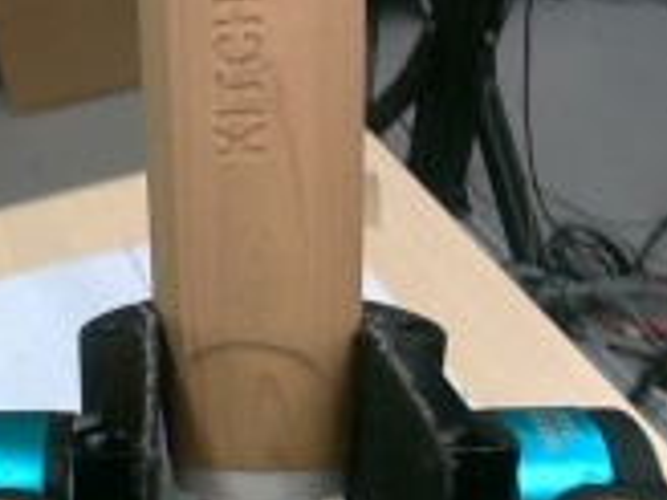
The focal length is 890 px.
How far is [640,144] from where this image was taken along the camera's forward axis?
1.887 m

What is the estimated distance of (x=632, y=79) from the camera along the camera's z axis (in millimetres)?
2076

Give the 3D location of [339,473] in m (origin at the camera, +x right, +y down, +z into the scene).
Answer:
(0.000, 0.025, 0.100)

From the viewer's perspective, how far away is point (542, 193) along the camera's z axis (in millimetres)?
1752

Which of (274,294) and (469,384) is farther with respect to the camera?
(469,384)

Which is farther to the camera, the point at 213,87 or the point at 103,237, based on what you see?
the point at 103,237

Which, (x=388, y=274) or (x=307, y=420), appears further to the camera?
(x=388, y=274)

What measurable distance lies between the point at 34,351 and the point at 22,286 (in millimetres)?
59

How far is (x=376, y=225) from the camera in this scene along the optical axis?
0.629 meters

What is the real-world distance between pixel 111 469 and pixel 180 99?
0.136ft

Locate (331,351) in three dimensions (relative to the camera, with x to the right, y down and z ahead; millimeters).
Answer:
(-1, 11, 99)

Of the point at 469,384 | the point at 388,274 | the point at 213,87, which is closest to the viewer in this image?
the point at 213,87

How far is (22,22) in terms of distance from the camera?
1.760 meters

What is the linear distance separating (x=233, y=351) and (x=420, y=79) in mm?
1407

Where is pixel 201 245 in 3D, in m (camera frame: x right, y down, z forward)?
(-0.015, 0.000, 0.096)

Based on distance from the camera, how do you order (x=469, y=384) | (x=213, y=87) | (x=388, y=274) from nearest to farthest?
(x=213, y=87) < (x=469, y=384) < (x=388, y=274)

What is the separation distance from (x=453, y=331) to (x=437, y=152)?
3.226ft

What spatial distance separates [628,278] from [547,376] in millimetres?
1022

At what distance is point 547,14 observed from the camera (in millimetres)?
2297

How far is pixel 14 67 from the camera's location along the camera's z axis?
180.9cm

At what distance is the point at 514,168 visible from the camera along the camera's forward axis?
146.7 centimetres

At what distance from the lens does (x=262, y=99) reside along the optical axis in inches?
3.72

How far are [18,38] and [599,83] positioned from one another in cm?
122.5
